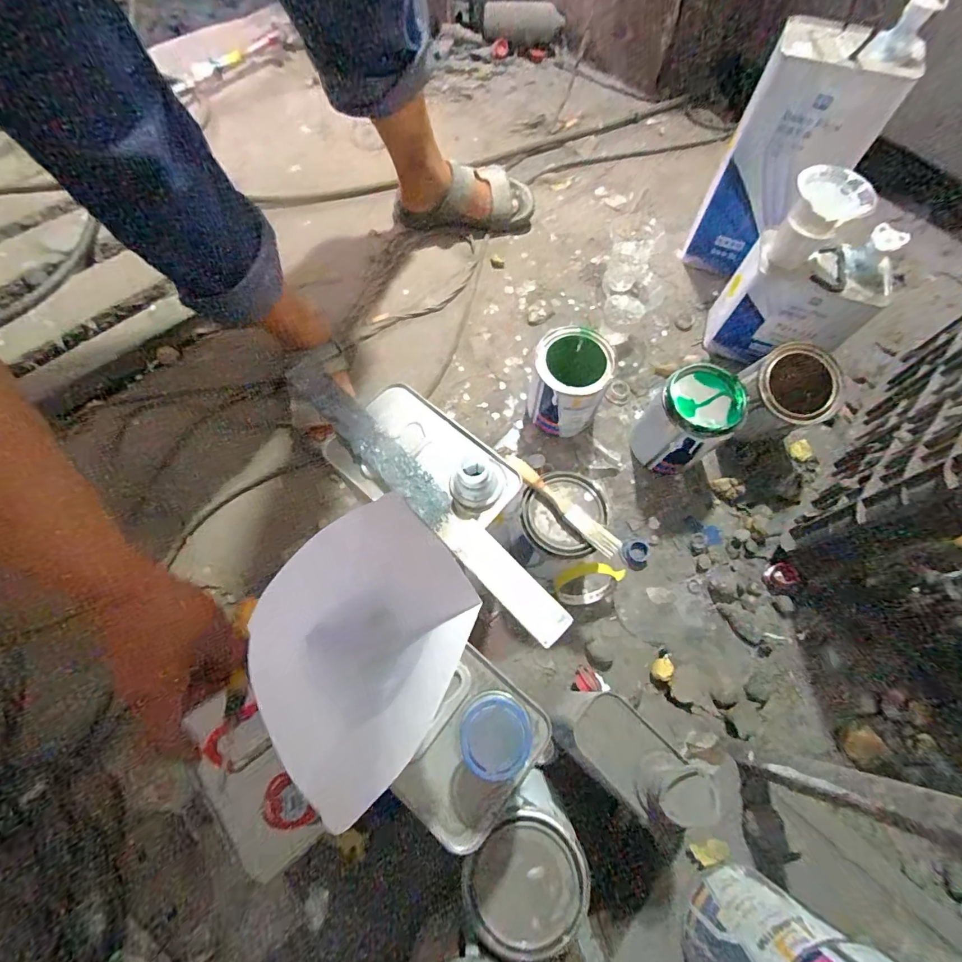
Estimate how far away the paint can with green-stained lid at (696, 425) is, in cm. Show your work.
Opposite edges: (727, 370), (649, 471)
Real span parallel to the image plane ≈ 17.9 cm
Apparent span = √((727 − 649)² + (471 − 370)²) = 128 px
Focal length ≈ 440 px
Depth = focal length × real span ÷ apparent span = 440 × 17.9 ÷ 128 = 61.5 cm
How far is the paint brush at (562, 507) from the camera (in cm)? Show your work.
Opposite edges: (505, 462), (622, 557)
Real span parallel to the image plane ≈ 17.4 cm
Apparent span = √((622 − 505)² + (557 − 462)²) = 151 px
Depth = focal length × real span ÷ apparent span = 440 × 17.4 ÷ 151 = 50.7 cm
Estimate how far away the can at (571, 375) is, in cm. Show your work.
Opposite edges: (569, 327), (569, 438)
Real span parallel to the image plane ≈ 16.2 cm
Apparent span = 438 − 327 = 111 px
Depth = focal length × real span ÷ apparent span = 440 × 16.2 ÷ 111 = 64.2 cm
